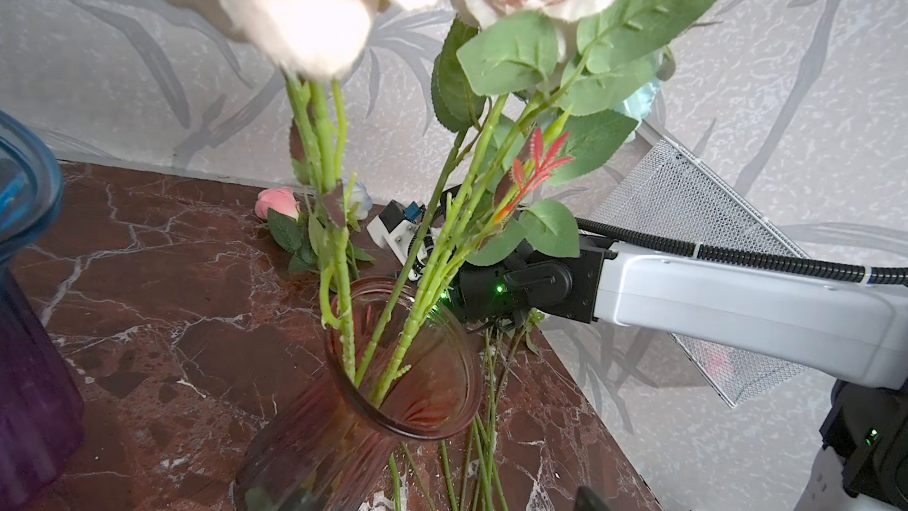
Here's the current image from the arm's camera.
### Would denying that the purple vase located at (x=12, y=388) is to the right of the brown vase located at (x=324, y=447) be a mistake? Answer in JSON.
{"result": "no"}

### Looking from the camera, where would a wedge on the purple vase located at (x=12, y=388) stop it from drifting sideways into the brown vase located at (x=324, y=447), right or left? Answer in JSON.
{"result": "right"}

